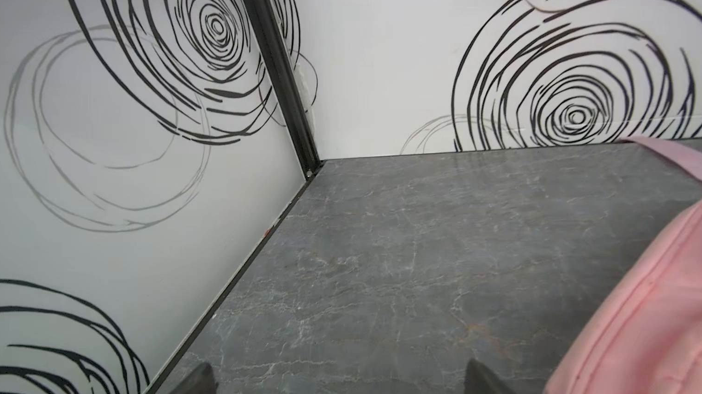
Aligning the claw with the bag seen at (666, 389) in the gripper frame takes 13 centimetres right and 3 centimetres down.
